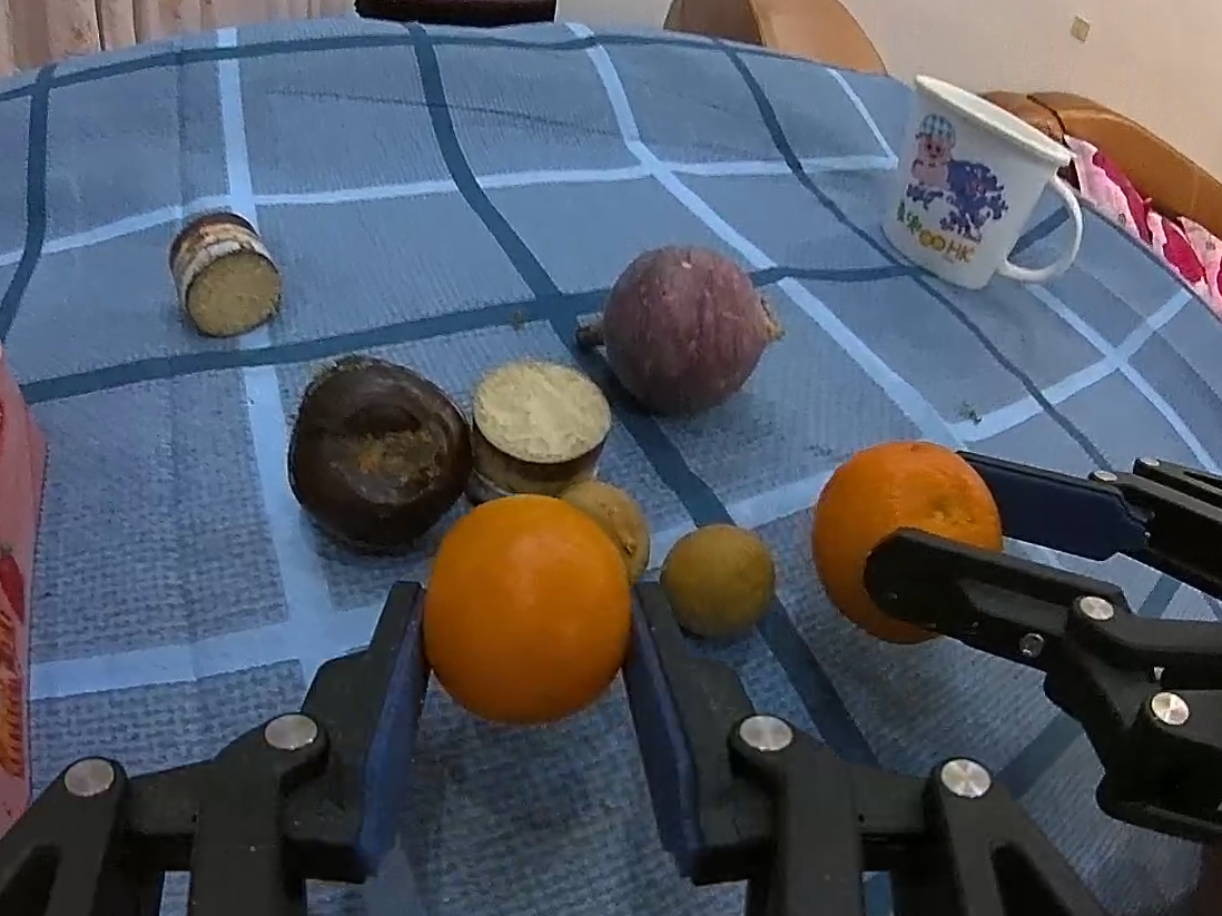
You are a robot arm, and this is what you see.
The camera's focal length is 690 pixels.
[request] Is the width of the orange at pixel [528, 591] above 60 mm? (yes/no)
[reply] No.
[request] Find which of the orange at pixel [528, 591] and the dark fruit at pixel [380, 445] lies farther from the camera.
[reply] The dark fruit.
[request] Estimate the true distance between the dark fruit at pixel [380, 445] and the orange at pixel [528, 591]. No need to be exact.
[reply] About 62 mm.
